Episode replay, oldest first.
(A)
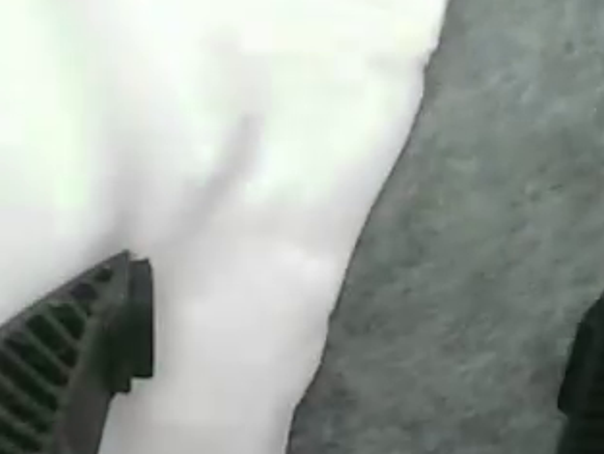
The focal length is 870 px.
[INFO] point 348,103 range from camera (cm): 13.5
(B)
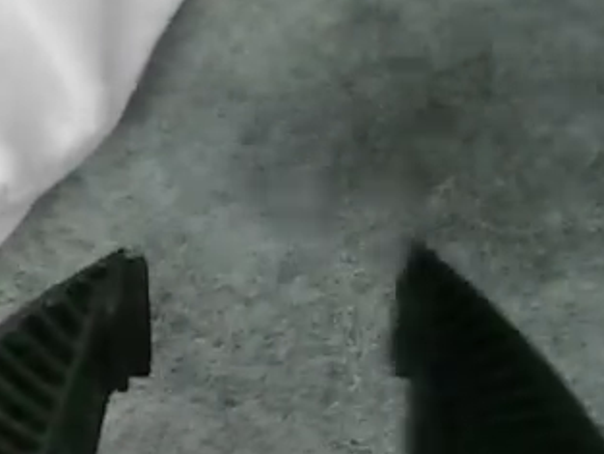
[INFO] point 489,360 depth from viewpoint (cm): 11.0
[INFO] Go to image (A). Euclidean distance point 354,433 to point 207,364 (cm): 2.7
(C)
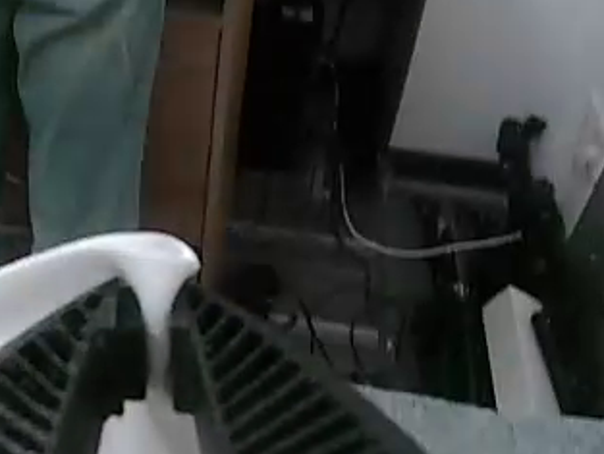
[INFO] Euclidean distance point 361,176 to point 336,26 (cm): 35.1
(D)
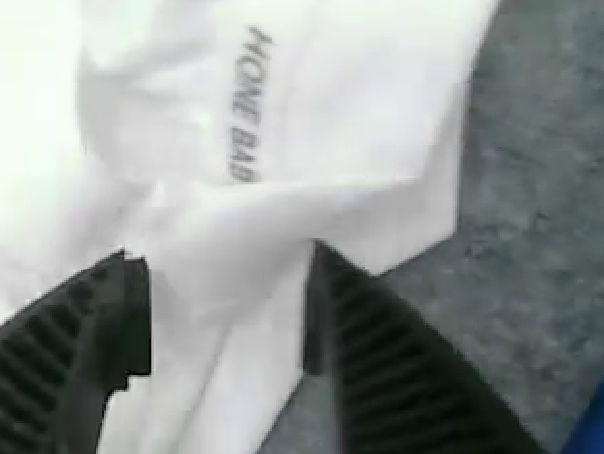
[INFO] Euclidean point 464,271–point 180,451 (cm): 5.6
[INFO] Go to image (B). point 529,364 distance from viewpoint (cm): 11.0
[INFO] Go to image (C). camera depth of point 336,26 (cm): 179.5
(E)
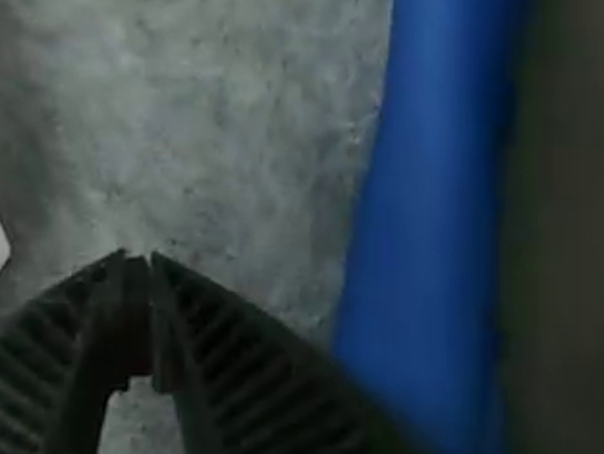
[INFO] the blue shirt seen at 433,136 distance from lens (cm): 11.2
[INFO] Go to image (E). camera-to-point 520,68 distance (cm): 10.9
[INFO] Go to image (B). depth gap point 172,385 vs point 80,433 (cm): 6.2
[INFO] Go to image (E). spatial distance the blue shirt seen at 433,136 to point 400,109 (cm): 0.6
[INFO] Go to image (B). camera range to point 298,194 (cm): 13.8
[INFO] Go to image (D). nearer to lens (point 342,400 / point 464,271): point 342,400
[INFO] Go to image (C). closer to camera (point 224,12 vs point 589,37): point 224,12
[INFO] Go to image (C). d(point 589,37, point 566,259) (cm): 40.0
